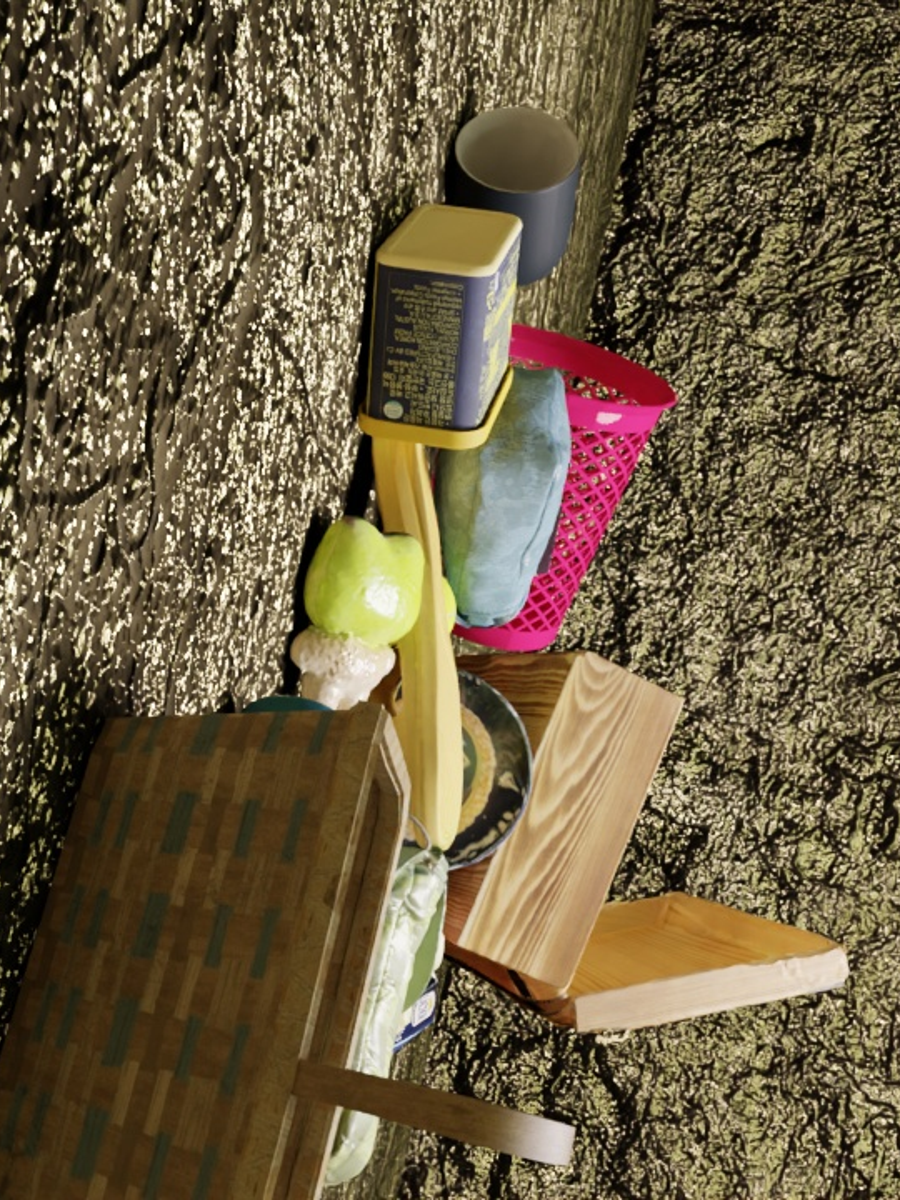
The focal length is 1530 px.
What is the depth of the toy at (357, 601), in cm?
84.8
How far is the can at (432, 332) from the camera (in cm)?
89.8
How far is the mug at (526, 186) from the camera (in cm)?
106.9
